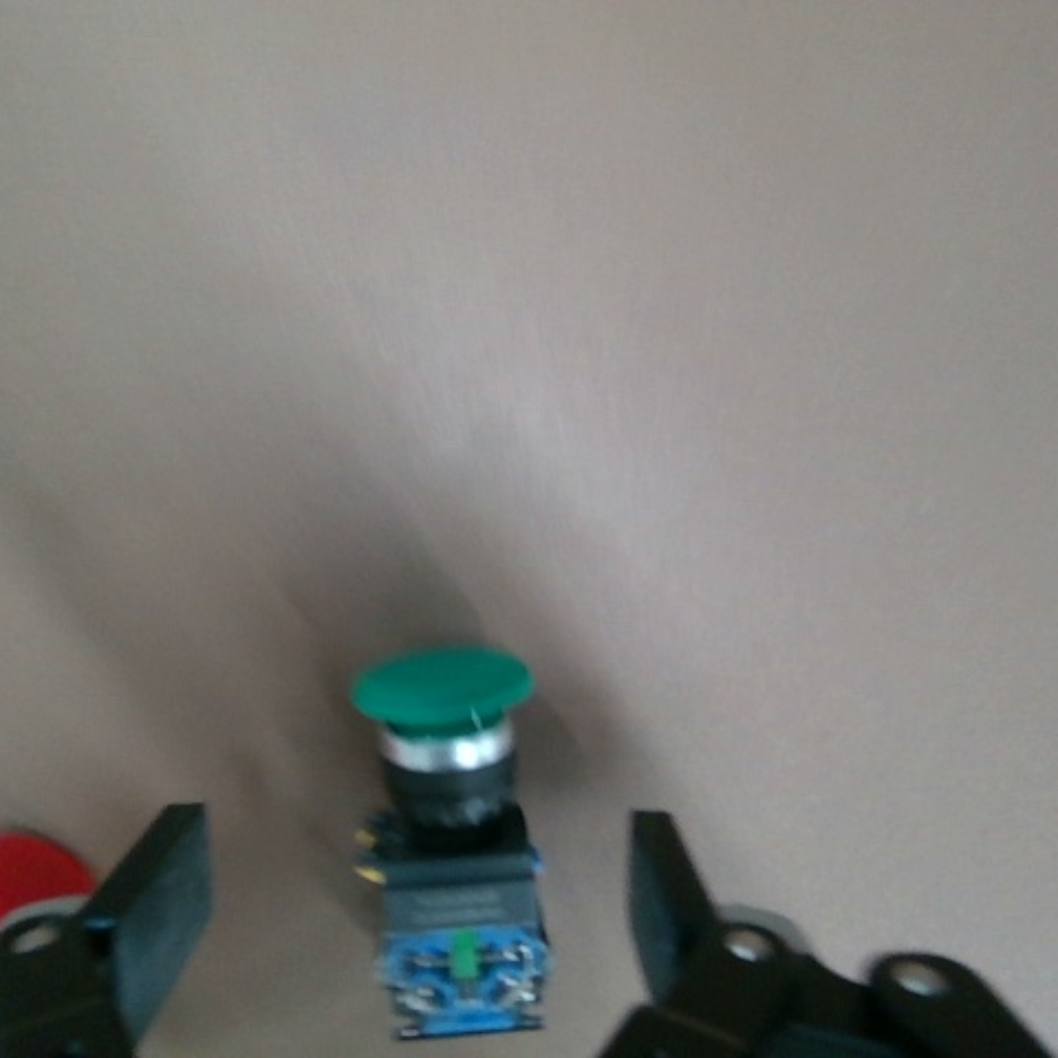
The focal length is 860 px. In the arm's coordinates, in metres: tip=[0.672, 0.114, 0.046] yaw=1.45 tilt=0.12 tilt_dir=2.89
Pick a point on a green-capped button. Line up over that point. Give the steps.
Green-capped button: at (448, 693)
Going straight down, the gripper lands at: (429, 810)
Offset right in the picture ≈ 0.005 m
Offset up in the picture ≈ 0.025 m
Picture right, in the arm's axes = (cos(yaw), sin(yaw)) = (cos(1.45), sin(1.45)) = (0.121, 0.993)
Picture up, in the arm's axes = (-sin(yaw), cos(yaw)) = (-0.993, 0.121)
Move = offset right · picture right + offset up · picture up = 0.005 · (0.121, 0.993) + 0.025 · (-0.993, 0.121) = (-0.024, 0.008) m
Target = tip + move = (0.672, 0.114) + (-0.024, 0.008) = (0.648, 0.122) m
Distance to move = √((-0.024)² + 0.008²) = 0.025 m
Lined up already (within 0.02 m)? 0.025 ≥ 0.02, so no
